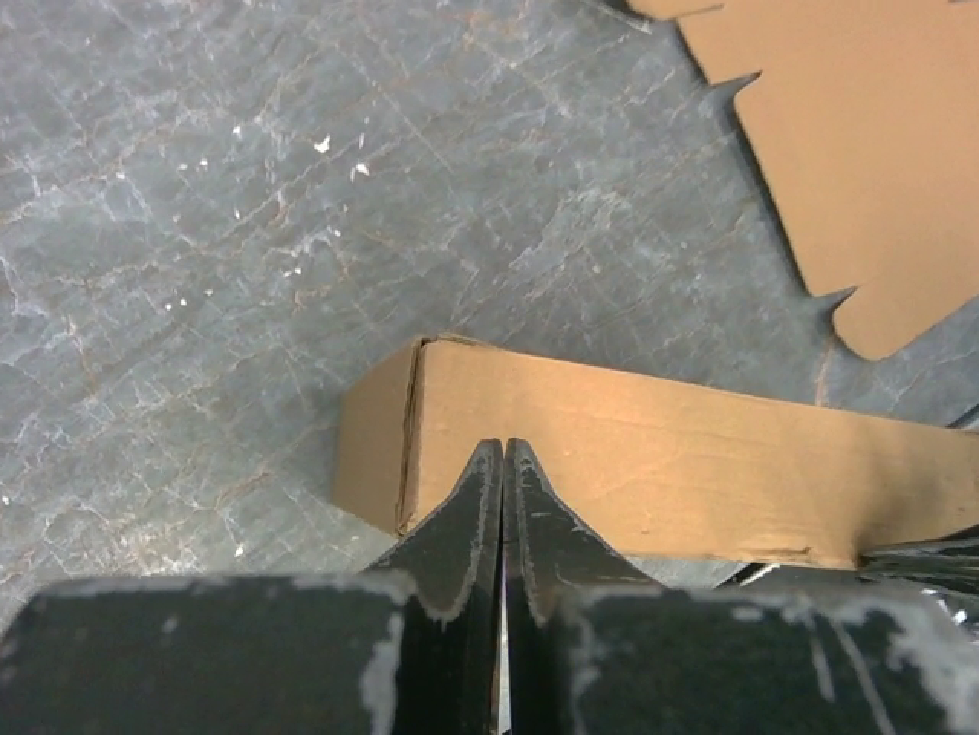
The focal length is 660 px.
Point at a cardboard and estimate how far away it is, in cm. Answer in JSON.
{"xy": [705, 473], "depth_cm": 22.5}
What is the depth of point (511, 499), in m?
0.11
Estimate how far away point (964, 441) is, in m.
0.28
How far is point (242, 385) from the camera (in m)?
0.35
